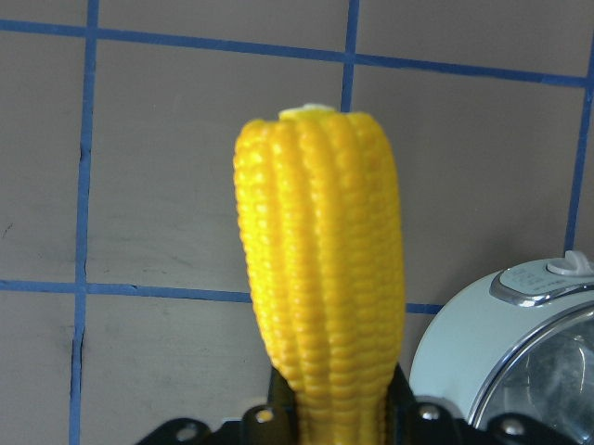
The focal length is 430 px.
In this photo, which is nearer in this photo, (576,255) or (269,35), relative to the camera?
(576,255)

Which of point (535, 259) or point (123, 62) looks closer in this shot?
point (123, 62)

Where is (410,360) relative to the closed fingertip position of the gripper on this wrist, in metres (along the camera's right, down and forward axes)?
(0.100, 0.083, 0.277)

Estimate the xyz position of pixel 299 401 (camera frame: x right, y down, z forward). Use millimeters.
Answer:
(-1, 54, 129)

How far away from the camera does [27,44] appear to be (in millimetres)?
390

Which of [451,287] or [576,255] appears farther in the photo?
[451,287]

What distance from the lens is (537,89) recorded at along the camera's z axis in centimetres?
42.2

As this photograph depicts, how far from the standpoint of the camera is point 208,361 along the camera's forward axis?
42.5 cm

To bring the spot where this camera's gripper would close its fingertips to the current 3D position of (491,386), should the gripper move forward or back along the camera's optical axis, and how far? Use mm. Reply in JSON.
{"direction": "forward", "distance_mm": 140}

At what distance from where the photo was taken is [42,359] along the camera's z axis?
16.32 inches

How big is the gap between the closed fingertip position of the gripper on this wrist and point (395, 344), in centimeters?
4.0

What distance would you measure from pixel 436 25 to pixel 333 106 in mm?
125

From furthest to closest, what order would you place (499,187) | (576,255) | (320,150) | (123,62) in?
1. (499,187)
2. (123,62)
3. (576,255)
4. (320,150)

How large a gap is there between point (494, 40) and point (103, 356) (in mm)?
489

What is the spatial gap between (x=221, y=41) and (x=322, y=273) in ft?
1.133

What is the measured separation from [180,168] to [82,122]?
0.099 m

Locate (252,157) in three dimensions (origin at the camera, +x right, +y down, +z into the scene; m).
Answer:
(-0.013, -0.018, 0.117)

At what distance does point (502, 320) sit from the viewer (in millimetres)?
328

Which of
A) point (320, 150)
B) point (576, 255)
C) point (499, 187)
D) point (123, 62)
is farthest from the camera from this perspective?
point (499, 187)

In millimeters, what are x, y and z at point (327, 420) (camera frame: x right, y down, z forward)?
(8, 60, 128)

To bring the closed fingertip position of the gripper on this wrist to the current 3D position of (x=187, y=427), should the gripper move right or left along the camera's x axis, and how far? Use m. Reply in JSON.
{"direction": "left", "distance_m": 0.040}

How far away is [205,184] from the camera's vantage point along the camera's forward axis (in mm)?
410

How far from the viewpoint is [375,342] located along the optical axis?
0.125 m

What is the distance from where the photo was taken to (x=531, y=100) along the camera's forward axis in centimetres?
42.2

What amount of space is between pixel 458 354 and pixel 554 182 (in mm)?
215

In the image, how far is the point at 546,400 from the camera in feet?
1.304

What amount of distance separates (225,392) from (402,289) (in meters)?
0.349
